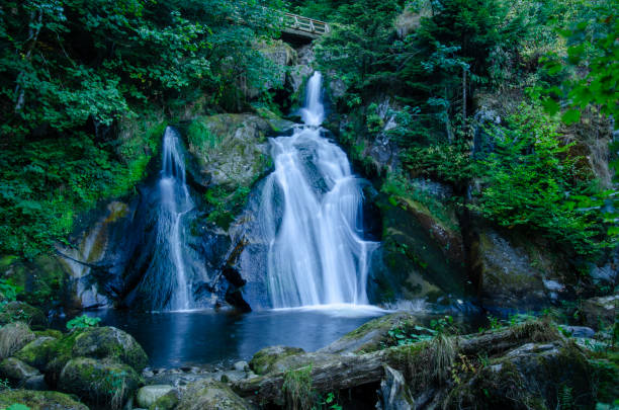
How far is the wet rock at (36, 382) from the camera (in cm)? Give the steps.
Edge pixels: (21, 386), (48, 386)
Actual size ~ 30.7 cm
Size in the image = 48 - 21 = 27 px
Focal length ~ 320 px
Depth = focal length * actual size / size in the image = 320 * 30.7 / 27 = 363.9 cm
